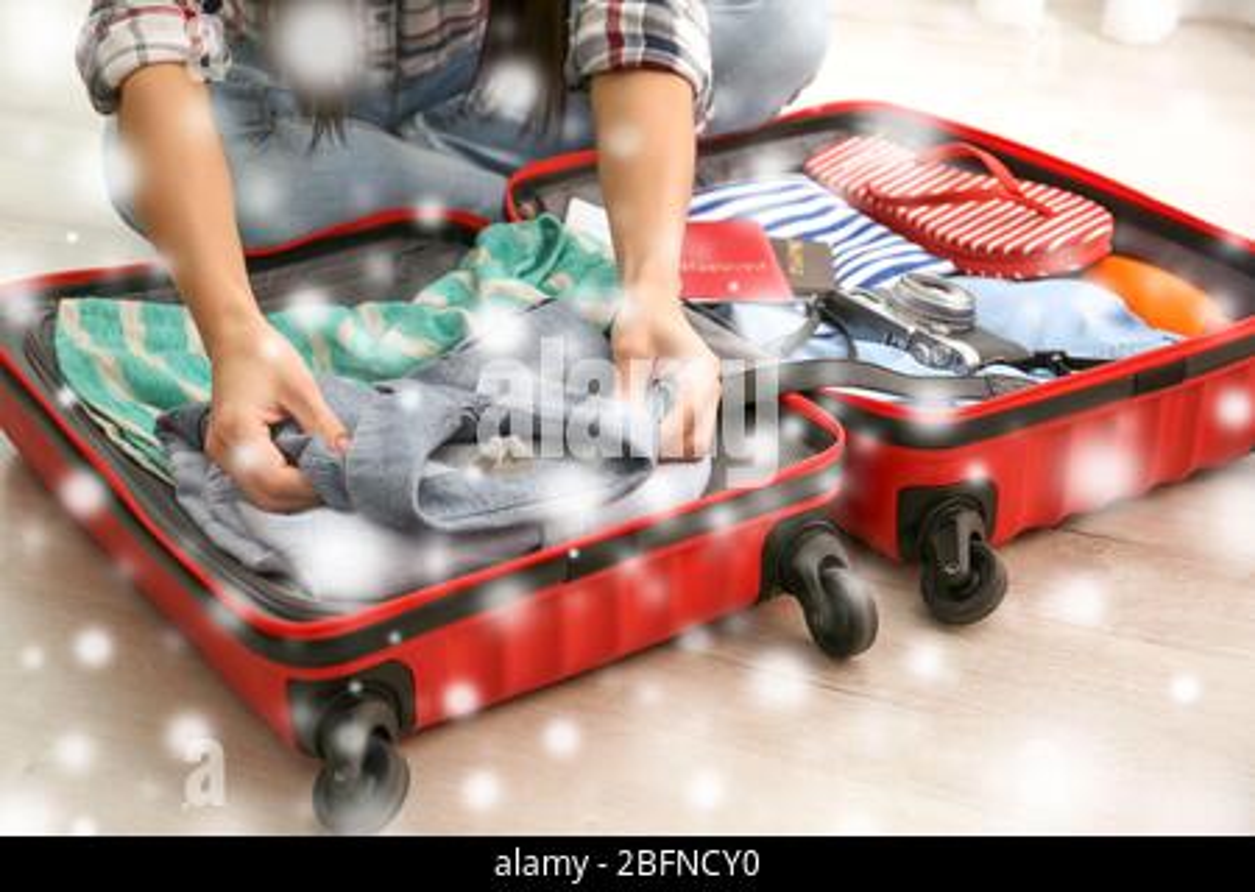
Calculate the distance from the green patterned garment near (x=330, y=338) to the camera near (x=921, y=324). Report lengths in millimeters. The actual distance between the green patterned garment near (x=330, y=338) and the camera near (x=921, y=324) is close to 418 millimeters.
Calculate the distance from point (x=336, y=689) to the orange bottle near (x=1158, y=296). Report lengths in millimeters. The actual distance between point (x=336, y=689) and the orange bottle near (x=1158, y=296) is close to 753 millimeters.
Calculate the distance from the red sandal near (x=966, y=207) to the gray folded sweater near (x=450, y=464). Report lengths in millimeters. The actual distance between the red sandal near (x=966, y=207) and the gray folded sweater near (x=450, y=464) is close to 584 millimeters.
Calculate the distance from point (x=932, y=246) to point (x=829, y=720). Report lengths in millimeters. The actual distance between point (x=932, y=246) and point (x=829, y=720) is close to 517 millimeters.
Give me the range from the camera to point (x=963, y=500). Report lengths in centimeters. The distance between the lens and point (x=963, y=500) is 181.4 centimeters.
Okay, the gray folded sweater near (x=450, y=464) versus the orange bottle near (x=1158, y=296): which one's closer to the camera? Between the gray folded sweater near (x=450, y=464) and the orange bottle near (x=1158, y=296), the one that comes first in depth is the gray folded sweater.
